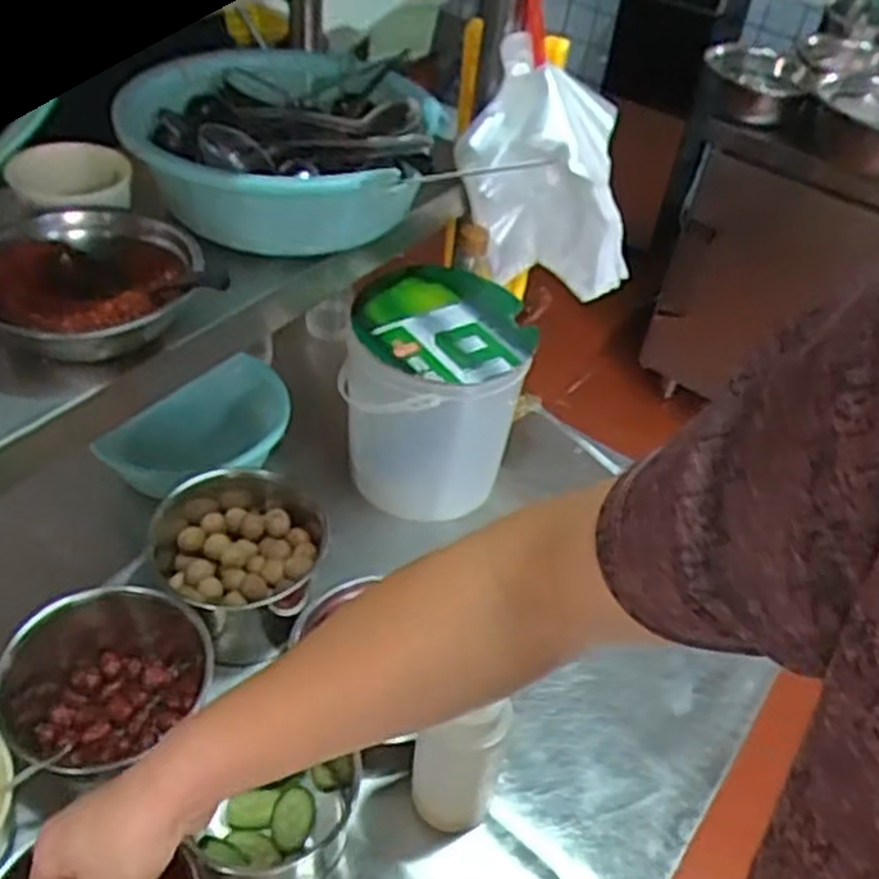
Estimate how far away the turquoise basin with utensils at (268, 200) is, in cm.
75.0
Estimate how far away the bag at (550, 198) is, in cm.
85.1
